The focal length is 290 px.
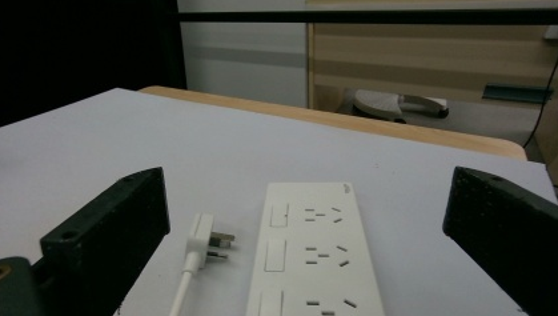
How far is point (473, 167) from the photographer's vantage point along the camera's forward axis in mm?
342

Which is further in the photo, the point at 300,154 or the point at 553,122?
the point at 553,122

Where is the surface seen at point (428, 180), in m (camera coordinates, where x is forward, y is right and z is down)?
(0.325, 0.168, 0.025)

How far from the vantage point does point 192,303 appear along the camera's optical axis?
0.21 metres

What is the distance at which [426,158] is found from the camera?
36.6 centimetres

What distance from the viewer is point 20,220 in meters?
0.30

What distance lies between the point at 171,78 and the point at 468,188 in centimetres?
187.6

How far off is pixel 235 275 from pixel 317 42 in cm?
144.2

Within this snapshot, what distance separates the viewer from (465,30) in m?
1.21

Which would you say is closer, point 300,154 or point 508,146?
point 300,154

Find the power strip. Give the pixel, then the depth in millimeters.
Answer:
[314, 258], 212 millimeters

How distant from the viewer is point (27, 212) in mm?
310

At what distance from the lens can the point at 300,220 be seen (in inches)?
9.69

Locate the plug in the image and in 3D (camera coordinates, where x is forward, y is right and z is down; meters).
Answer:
(200, 240), at (0.221, -0.060, 0.063)

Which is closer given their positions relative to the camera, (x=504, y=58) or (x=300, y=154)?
(x=300, y=154)

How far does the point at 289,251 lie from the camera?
21.8cm

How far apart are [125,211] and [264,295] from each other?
14.2 centimetres

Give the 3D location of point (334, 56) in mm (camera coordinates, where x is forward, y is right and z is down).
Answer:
(1475, 286, -517)
